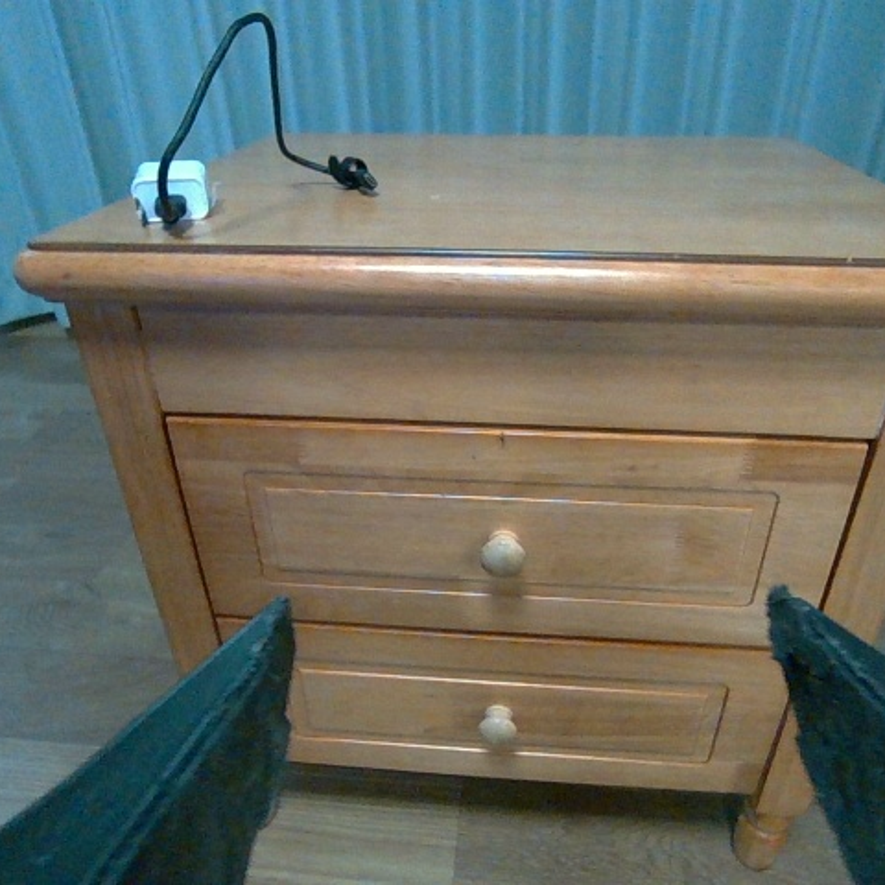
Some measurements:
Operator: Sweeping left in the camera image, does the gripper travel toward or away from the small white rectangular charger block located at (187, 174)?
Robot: toward
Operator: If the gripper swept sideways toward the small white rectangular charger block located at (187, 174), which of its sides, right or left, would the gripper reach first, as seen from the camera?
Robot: right
